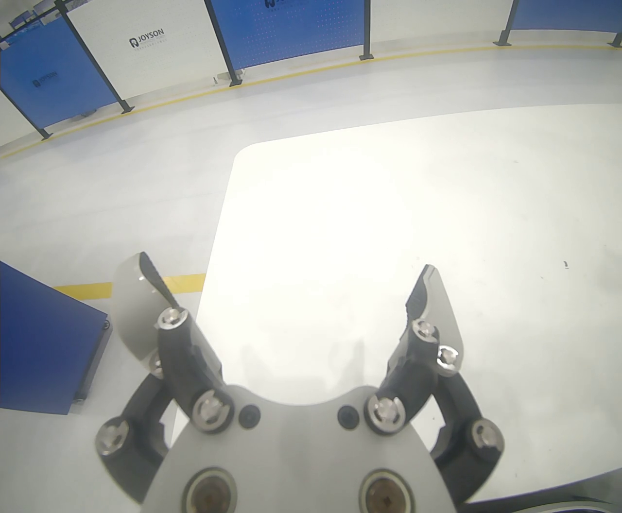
| nearest pick (point (201, 207), point (96, 100)) | point (201, 207) |
| range to point (499, 46) | 7ft |
| point (393, 93) to point (83, 369) straight line | 9ft |
| d_depth(point (393, 93), point (83, 369)) | 3ft |
| est. distance point (201, 207) to point (499, 46) | 11ft |
| farthest of point (475, 123) and point (434, 490) | point (475, 123) |
